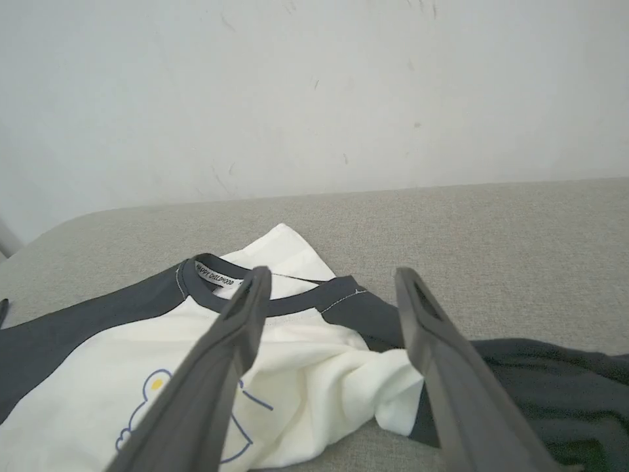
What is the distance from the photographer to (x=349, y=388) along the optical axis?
171mm

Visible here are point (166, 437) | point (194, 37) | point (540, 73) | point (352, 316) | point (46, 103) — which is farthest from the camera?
point (46, 103)

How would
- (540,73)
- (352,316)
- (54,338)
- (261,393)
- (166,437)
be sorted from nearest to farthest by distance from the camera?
(166,437) < (261,393) < (352,316) < (54,338) < (540,73)

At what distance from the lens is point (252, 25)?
47.5 centimetres

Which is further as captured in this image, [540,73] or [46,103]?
[46,103]

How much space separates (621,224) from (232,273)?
370mm

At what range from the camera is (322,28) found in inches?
17.98

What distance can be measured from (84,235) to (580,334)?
602 millimetres

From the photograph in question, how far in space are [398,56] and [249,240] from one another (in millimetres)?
339

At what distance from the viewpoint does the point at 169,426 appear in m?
0.06

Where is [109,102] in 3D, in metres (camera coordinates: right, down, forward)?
(-0.380, -0.248, 0.613)

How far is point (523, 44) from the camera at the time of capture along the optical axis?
1.346 ft

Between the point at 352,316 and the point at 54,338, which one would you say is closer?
the point at 352,316

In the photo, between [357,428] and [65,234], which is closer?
[357,428]

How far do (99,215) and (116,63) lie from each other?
0.26 m

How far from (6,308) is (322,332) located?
1.230ft

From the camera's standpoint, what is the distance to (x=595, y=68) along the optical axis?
405mm

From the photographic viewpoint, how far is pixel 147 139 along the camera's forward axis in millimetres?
646

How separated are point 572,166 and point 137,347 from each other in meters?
0.63

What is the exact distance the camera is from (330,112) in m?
0.53

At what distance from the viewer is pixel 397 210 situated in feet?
1.23

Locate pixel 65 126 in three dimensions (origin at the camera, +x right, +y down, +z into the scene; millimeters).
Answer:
(-506, -223, 671)

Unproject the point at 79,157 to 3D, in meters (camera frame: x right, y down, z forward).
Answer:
(-0.505, -0.170, 0.714)
